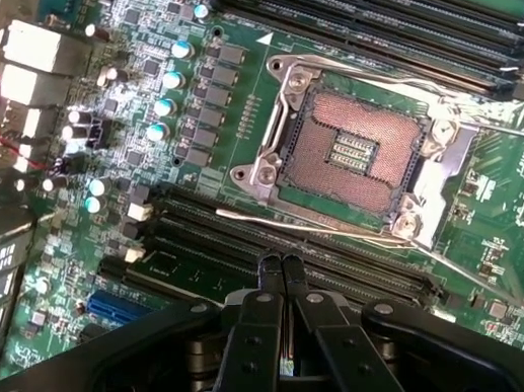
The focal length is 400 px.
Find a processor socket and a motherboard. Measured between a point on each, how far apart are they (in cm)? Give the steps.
Processor socket: pixel (353, 144), depth ≈ 18.9 cm
Motherboard: pixel (180, 108), depth ≈ 19.8 cm
Difference in the image plane ≈ 8.5 cm
Depth difference = 19.8 - 18.9 = 0.9 cm
Total distance = sqrt(difference in the image plane^2 + depth difference^2) = sqrt(8.5^2 + 0.9^2) = 8.5 cm
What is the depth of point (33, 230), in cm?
21.2
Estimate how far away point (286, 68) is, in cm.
18.9
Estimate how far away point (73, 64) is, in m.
0.190
